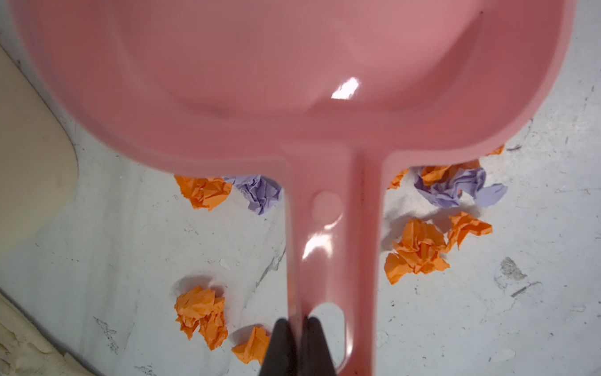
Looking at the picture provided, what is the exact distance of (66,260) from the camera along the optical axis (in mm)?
271

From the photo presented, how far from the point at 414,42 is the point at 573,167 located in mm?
122

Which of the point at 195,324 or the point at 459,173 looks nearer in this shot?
the point at 459,173

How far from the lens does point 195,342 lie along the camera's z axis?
28.4cm

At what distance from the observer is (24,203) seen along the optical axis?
7.28 inches

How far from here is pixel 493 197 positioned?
170 millimetres

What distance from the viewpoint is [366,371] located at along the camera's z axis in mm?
96

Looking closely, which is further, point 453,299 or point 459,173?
point 453,299

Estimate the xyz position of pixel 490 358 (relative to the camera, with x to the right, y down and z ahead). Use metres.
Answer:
(0.137, 0.114, 0.225)

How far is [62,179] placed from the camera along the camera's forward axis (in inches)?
8.20

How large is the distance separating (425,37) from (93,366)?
42.5cm

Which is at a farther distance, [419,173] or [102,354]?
[102,354]

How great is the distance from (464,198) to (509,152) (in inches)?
1.30

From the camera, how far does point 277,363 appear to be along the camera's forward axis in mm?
78

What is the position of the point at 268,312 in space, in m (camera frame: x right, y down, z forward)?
(-0.026, 0.093, 0.249)

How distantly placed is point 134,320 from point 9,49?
22.5cm

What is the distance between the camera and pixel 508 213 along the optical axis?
176 mm
